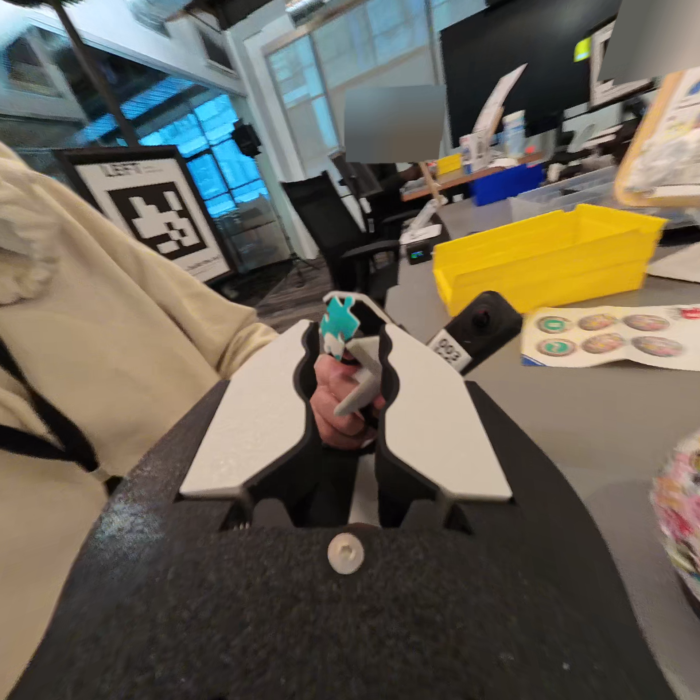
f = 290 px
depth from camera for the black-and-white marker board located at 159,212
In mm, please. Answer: I'd say 641 mm.
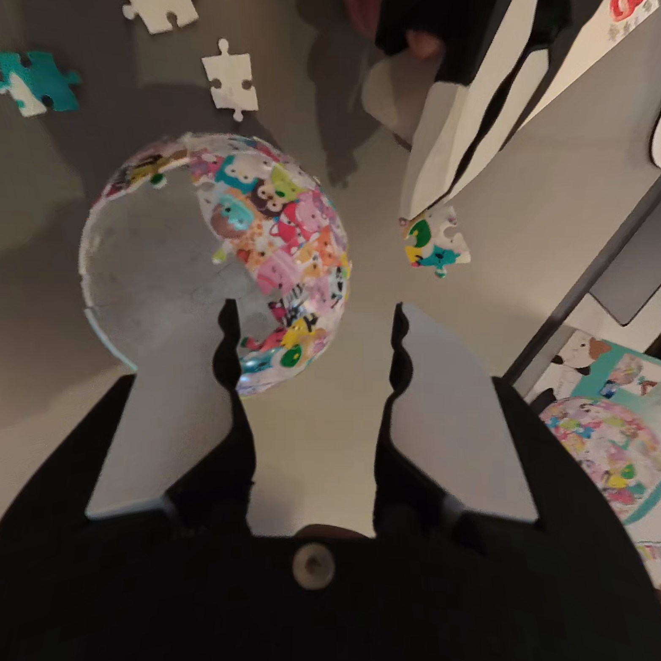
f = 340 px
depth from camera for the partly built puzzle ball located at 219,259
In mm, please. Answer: I'd say 120 mm.
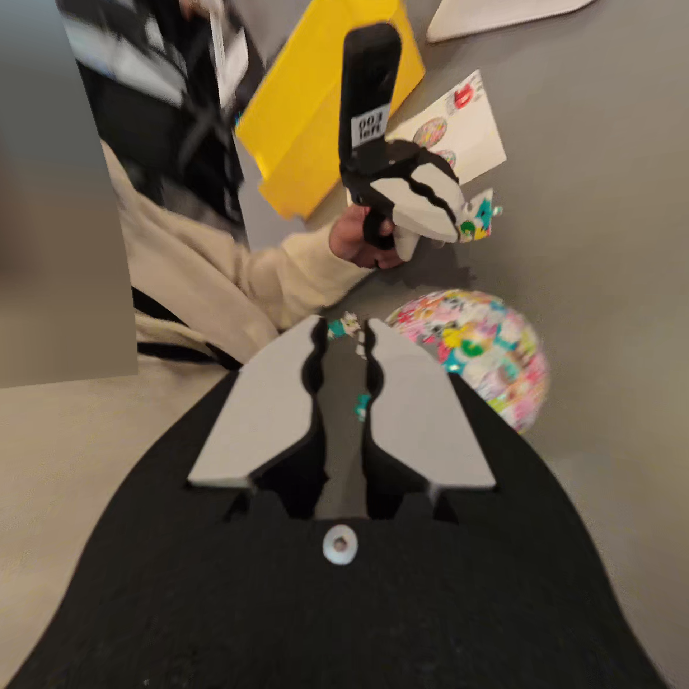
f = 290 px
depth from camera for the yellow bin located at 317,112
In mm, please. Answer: I'd say 382 mm.
